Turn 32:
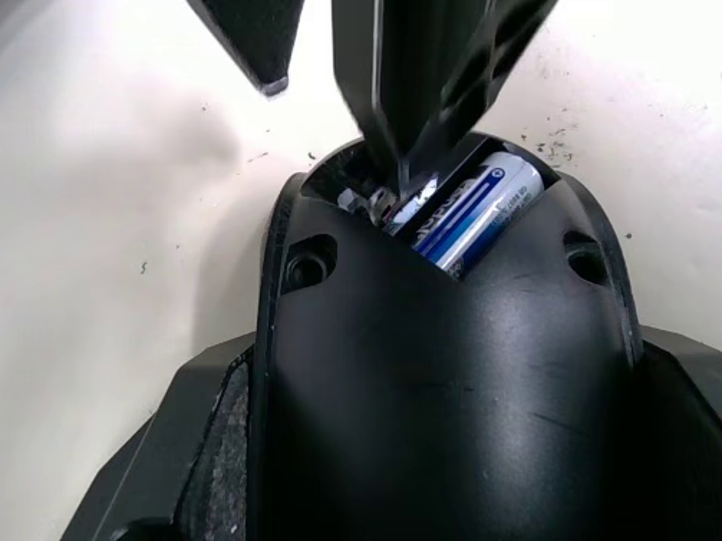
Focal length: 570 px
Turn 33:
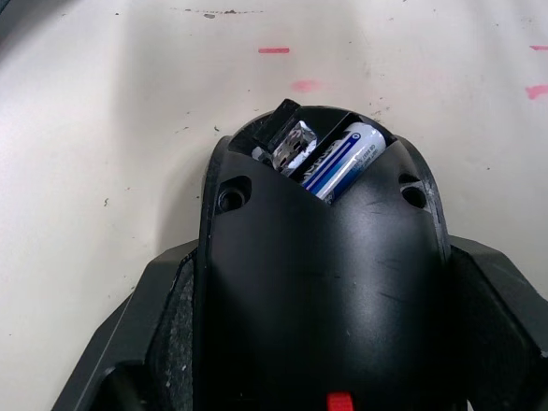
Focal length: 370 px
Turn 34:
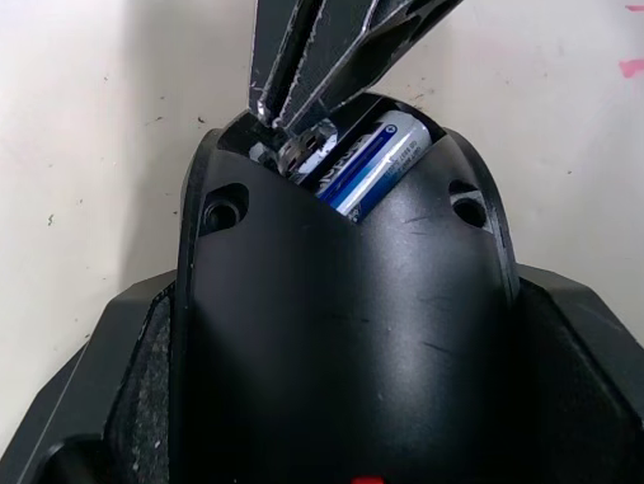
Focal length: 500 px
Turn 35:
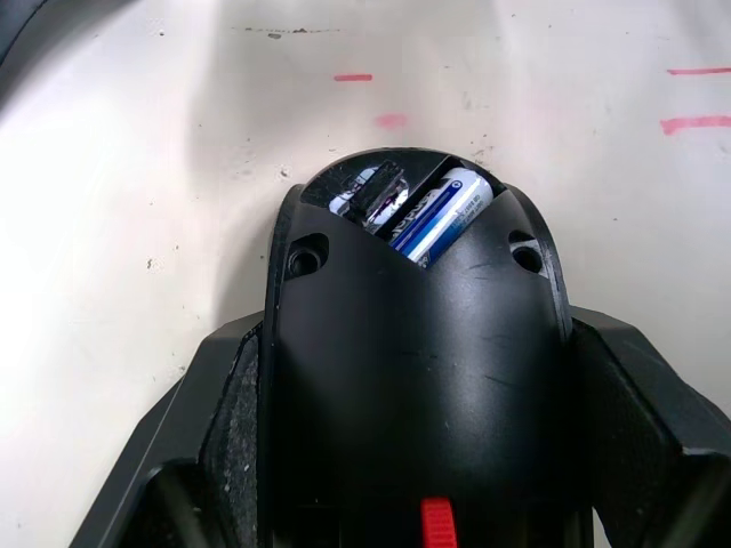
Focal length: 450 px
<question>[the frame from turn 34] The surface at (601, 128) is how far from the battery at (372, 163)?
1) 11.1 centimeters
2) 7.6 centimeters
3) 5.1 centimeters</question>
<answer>2</answer>
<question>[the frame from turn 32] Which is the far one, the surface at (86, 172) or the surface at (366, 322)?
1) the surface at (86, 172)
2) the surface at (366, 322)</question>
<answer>1</answer>
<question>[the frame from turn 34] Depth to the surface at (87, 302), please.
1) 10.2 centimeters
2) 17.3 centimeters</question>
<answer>1</answer>
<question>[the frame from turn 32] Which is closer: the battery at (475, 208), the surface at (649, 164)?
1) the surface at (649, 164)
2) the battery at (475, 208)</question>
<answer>2</answer>
